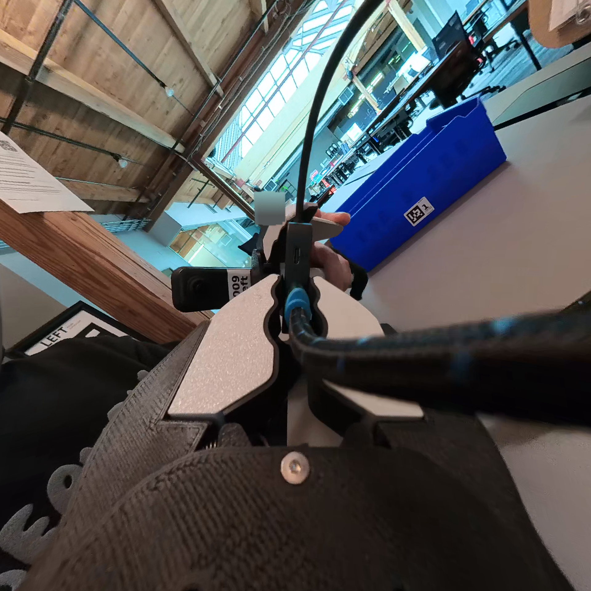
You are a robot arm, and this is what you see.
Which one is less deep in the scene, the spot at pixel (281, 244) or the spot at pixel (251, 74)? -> the spot at pixel (281, 244)
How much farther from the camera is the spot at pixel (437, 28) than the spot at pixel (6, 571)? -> 446.7 centimeters
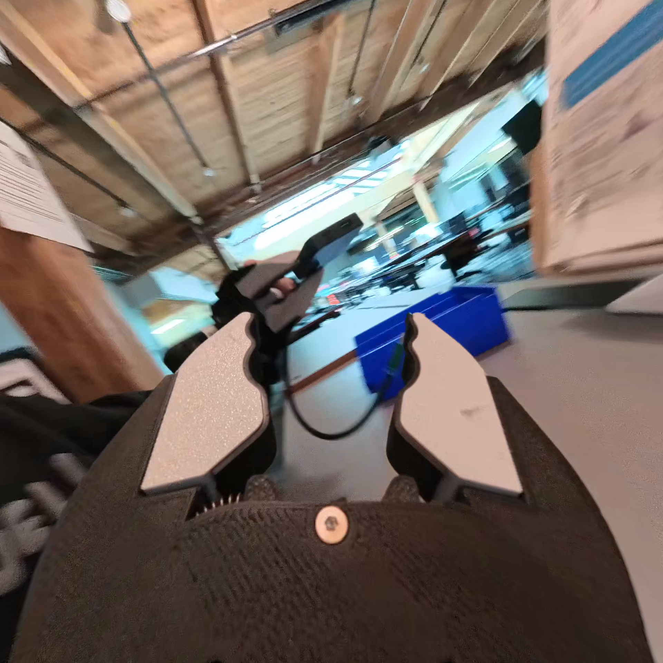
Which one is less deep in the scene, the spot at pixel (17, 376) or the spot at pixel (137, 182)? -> the spot at pixel (17, 376)
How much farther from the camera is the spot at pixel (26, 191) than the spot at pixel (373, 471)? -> 43.9 centimeters
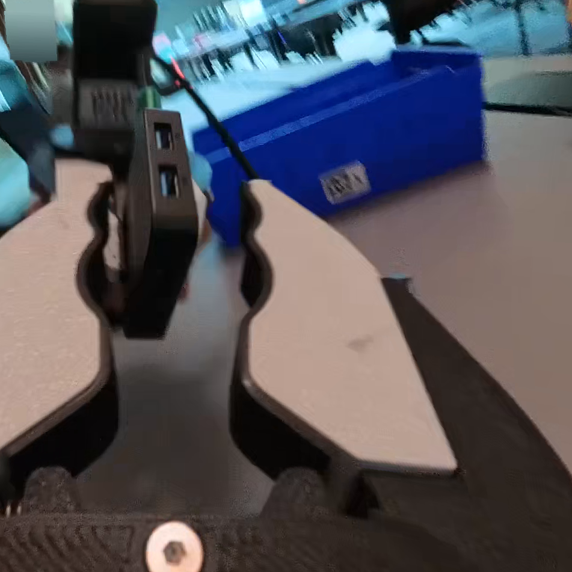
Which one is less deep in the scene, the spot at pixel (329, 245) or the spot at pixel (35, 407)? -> the spot at pixel (35, 407)
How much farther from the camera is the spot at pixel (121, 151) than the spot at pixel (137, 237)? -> 9.8 centimeters
